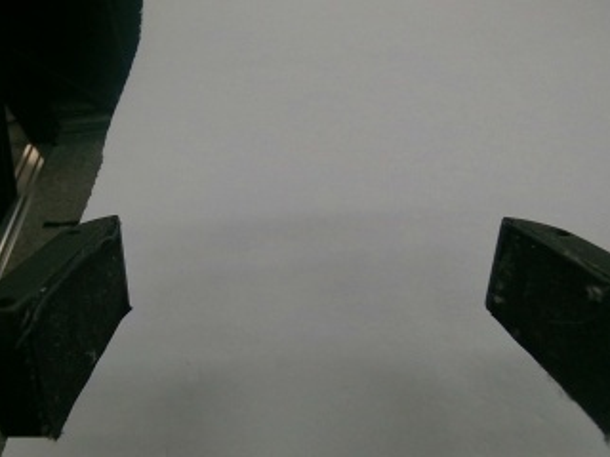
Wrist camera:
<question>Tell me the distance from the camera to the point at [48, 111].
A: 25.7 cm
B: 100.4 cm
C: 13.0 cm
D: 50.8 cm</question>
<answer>B</answer>
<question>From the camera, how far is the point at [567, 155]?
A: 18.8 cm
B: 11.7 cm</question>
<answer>A</answer>
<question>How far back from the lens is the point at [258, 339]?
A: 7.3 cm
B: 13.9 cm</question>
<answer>B</answer>
